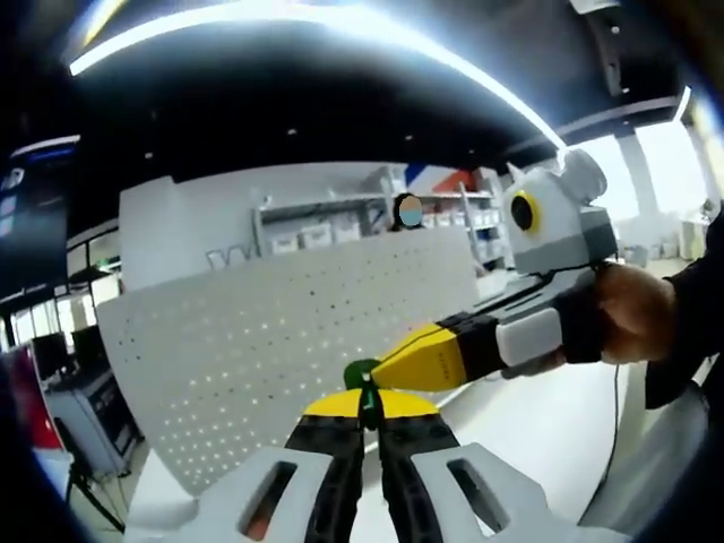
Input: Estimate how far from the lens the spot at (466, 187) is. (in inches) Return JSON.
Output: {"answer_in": 170.3}
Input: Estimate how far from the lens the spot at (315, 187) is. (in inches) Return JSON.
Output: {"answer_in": 114.7}
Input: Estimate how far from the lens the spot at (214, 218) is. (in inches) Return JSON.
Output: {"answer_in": 90.6}
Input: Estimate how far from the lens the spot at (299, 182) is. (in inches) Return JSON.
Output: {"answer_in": 110.6}
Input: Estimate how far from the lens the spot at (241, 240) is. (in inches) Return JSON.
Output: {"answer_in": 97.2}
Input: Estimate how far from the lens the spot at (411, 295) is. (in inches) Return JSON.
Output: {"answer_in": 16.4}
